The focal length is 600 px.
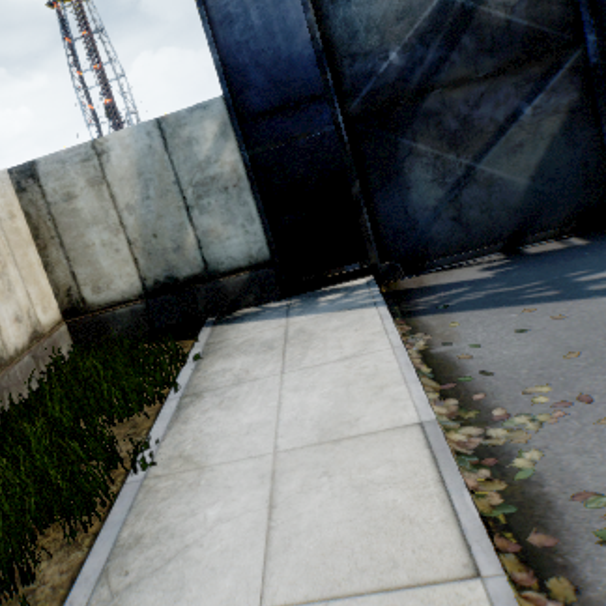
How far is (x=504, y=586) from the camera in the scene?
3684mm

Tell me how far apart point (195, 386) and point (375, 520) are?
384cm

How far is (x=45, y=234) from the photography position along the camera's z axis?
10294mm

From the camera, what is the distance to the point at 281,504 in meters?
4.89

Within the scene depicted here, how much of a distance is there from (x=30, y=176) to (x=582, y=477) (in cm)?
930

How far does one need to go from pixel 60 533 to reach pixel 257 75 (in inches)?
288

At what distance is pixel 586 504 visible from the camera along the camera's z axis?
4.47 meters

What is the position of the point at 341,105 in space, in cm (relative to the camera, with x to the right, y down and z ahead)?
(57, -326, 983)

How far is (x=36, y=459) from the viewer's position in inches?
250

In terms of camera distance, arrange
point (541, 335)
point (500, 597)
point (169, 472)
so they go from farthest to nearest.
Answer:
1. point (541, 335)
2. point (169, 472)
3. point (500, 597)

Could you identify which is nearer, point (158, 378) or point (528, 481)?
point (528, 481)

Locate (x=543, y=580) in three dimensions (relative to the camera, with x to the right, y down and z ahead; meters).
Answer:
(1.39, 1.64, 3.93)

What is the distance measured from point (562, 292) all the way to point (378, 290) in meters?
2.53

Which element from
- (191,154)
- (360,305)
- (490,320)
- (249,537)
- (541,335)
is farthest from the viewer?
(191,154)

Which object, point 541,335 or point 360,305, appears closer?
point 541,335

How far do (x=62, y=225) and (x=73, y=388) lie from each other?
3.30 metres

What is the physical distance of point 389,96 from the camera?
9785mm

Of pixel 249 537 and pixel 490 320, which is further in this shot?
pixel 490 320

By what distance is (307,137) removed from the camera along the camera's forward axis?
9773 mm

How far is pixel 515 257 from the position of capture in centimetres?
1008

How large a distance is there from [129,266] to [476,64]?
6606 millimetres

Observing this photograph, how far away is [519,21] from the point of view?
31.0 ft

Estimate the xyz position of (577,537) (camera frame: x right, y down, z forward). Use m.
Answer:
(1.69, 1.47, 4.20)
